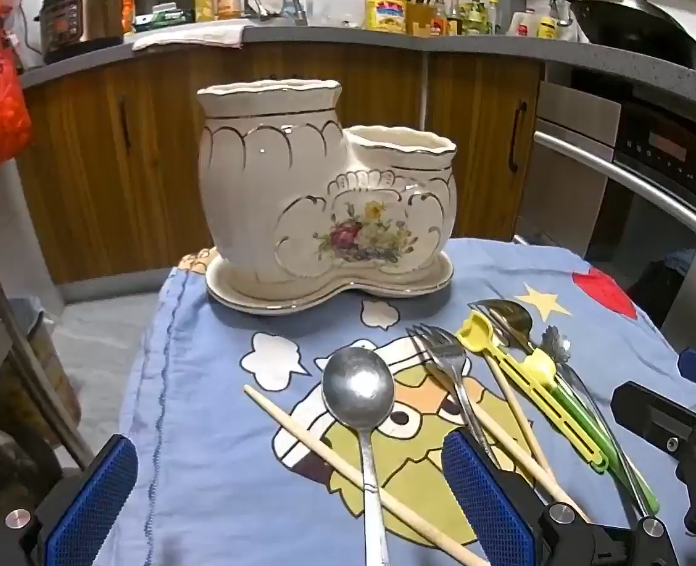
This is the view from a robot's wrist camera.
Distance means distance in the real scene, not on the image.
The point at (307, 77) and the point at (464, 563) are one thousand forty-six millimetres apart.
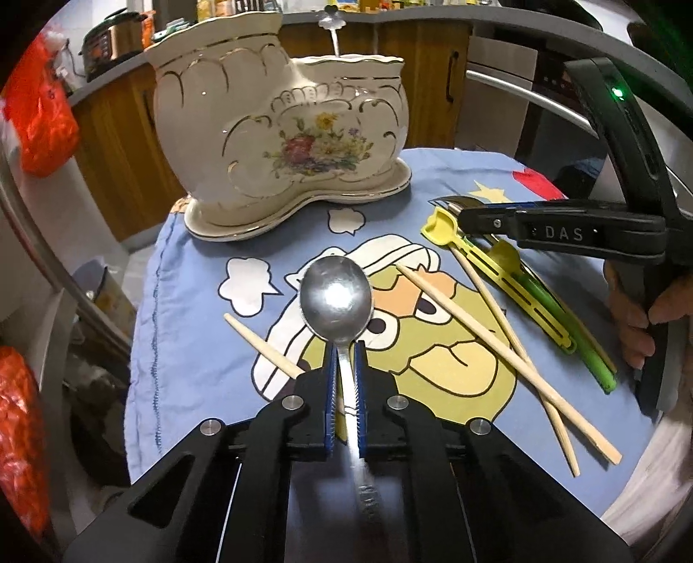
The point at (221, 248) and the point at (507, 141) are five hundred eighty-six millimetres apart.
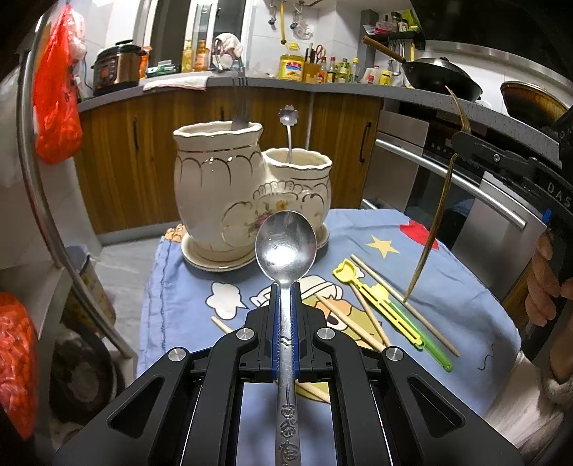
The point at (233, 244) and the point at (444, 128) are five hundred sixty-two millimetres apart.
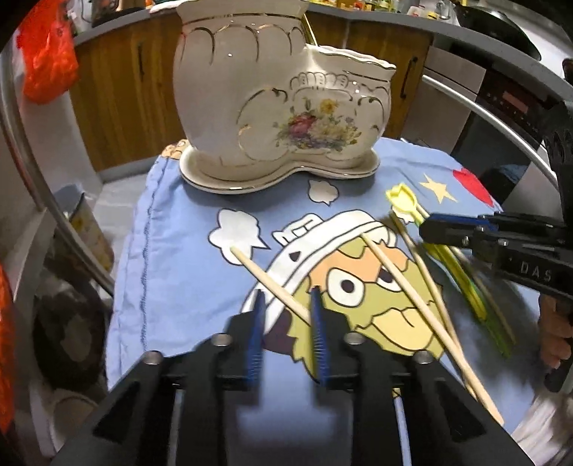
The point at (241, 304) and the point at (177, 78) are one hundred forty-three millimetres apart.
